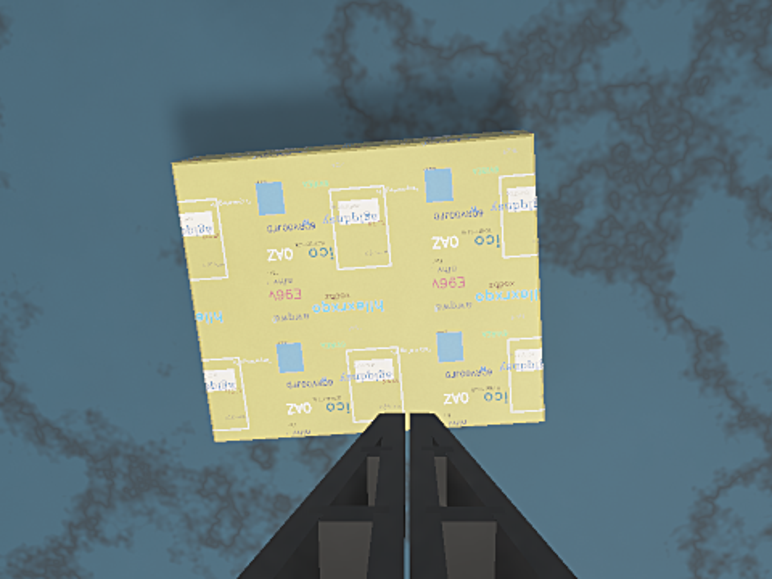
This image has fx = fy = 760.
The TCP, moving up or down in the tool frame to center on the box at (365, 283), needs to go 0.5 centimetres up.
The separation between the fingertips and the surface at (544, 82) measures 15.5 centimetres.
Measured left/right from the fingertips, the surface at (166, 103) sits 7.9 centimetres left.
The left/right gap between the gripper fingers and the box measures 1.3 centimetres left.
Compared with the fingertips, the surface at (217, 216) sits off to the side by 5.8 centimetres left.
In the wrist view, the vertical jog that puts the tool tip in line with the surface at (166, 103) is 6.0 centimetres up.
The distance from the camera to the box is 23.6 centimetres.
